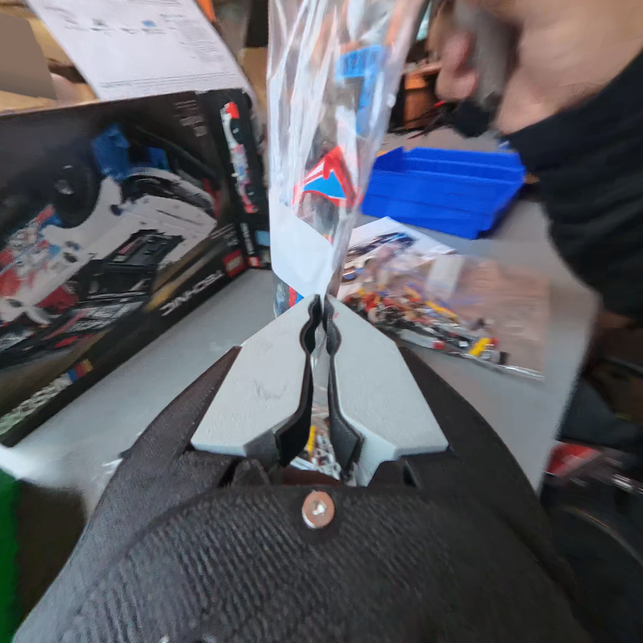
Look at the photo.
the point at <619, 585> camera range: 17.1 centimetres.
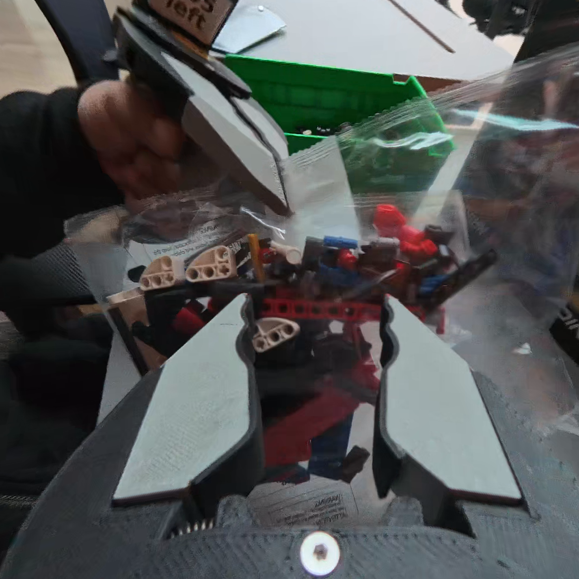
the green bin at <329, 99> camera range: 54.5 centimetres.
